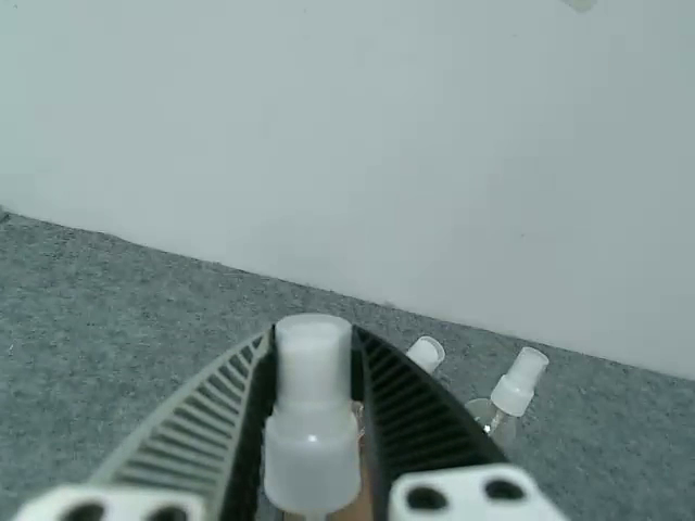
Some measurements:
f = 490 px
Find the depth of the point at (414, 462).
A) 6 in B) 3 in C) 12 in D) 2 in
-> B
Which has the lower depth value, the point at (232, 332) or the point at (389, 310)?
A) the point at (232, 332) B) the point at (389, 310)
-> A
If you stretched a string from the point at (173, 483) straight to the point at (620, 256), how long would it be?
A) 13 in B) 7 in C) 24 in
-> C
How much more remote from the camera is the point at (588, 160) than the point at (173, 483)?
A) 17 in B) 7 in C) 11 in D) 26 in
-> A
